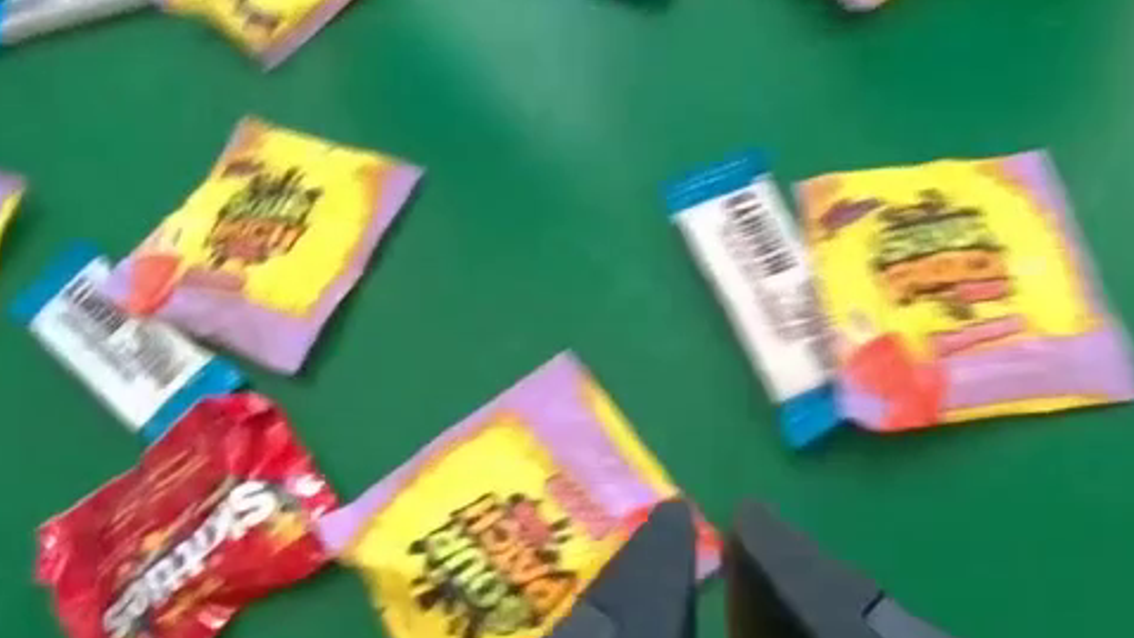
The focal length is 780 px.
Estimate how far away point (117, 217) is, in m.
0.283
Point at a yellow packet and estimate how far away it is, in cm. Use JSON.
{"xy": [501, 525], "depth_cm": 19.9}
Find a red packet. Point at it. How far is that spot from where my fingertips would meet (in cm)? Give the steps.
Where the fingertips would meet: at (718, 534), depth ≈ 10.9 cm
Red packet: at (181, 541), depth ≈ 20.9 cm
Forward = object depth - fingertip depth = 20.9 - 10.9 = 10.0 cm
Right of the fingertips ≈ -13.6 cm
Down from the fingertips ≈ 1.9 cm
Straight-line distance = √(forward² + right² + down²) = √(10.0² + (-13.6)² + 1.9²) = 17.0 cm
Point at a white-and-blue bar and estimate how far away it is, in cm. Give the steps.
Location: (753, 292)
Edges: (728, 320), (811, 278)
Size in pixels = √((811 - 728)² + (320 - 278)²) = 93 px
Physical size ≈ 2.6 cm
Distance = focal length · physical size / size in pixels = 780 · 2.6 / 93 = 21.8 cm
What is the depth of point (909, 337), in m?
0.200
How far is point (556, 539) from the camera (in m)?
0.196
